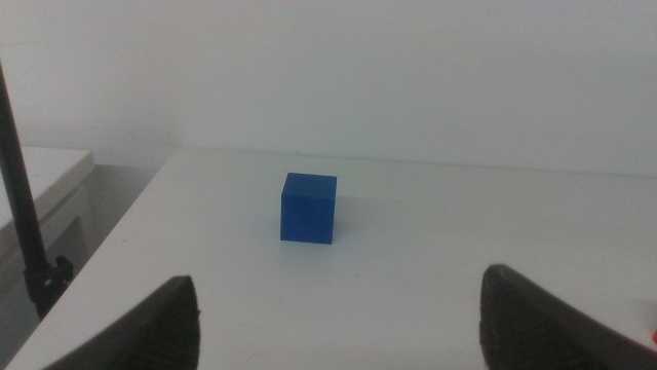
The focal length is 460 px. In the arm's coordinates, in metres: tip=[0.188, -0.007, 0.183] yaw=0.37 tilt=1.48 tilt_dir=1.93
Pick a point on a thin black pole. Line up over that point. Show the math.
Thin black pole: pixel (25, 222)
Going straight down, the gripper lands: below the picture
Error right in the picture ≈ -0.274 m
Error up in the picture ≈ 0.282 m
Picture right, in the arm's axes = (cos(yaw), sin(yaw)) = (cos(0.37), sin(0.37)) = (0.932, 0.362)
Picture up, in the arm's axes = (-sin(yaw), cos(yaw)) = (-0.362, 0.932)
Move = error right × picture right + error up × picture up = -0.274 × (0.932, 0.362) + 0.282 × (-0.362, 0.932) = (-0.357, 0.164) m
Goal = tip + move = (0.188, -0.007) + (-0.357, 0.164) = (-0.169, 0.157) m
Distance to move = √((-0.357)² + 0.164²) = 0.393 m
Lined up already (within 0.02 m)? 0.393 ≥ 0.02, so no
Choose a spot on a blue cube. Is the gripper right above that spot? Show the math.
Blue cube: pixel (309, 209)
Going straight down, the gripper lands: below the picture
Error right in the picture ≈ -0.011 m
Error up in the picture ≈ 0.294 m
Picture right, in the arm's axes = (cos(yaw), sin(yaw)) = (cos(0.37), sin(0.37)) = (0.932, 0.362)
Picture up, in the arm's axes = (-sin(yaw), cos(yaw)) = (-0.362, 0.932)
Move = error right × picture right + error up × picture up = -0.011 × (0.932, 0.362) + 0.294 × (-0.362, 0.932) = (-0.117, 0.270) m
Goal = tip + move = (0.188, -0.007) + (-0.117, 0.270) = (0.071, 0.263) m
Distance to move = √((-0.117)² + 0.270²) = 0.294 m
Lined up (within 0.02 m)? 0.294 ≥ 0.02, so no
